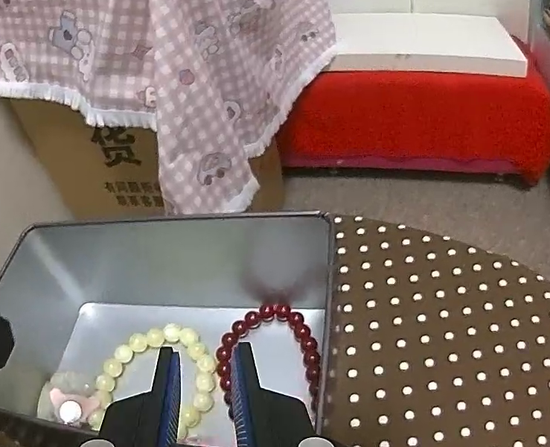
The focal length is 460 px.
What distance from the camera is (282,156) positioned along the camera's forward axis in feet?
4.27

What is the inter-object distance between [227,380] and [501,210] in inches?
47.07

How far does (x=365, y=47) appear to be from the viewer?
43.85 inches

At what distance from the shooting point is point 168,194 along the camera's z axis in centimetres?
70.2

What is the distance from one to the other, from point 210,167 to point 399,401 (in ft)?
1.93

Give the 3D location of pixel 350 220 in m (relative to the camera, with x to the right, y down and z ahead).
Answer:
(0.044, -0.002, 0.266)

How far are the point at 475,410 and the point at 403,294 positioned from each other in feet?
0.23

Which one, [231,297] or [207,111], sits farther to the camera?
[207,111]

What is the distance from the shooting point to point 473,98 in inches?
41.80

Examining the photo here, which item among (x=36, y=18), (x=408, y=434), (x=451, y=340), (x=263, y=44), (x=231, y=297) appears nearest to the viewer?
(x=408, y=434)

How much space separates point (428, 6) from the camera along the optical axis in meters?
1.25

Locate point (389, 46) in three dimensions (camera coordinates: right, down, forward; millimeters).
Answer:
(307, -454, 1106)

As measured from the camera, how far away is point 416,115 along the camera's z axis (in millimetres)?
1128

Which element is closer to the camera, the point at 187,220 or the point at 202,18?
the point at 187,220

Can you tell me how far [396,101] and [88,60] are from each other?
29.73 inches

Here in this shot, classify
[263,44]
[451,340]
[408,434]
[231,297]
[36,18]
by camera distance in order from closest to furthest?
1. [408,434]
2. [451,340]
3. [231,297]
4. [36,18]
5. [263,44]

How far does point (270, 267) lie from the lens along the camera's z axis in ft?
0.66

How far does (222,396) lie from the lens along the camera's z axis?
0.20 metres

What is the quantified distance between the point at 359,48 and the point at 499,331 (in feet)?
3.42

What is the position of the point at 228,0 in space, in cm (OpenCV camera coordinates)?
(-6.9, -39.9, 75.4)

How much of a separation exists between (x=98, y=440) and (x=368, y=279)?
180 millimetres

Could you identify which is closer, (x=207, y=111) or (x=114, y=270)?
(x=114, y=270)

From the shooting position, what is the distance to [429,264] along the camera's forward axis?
235 millimetres
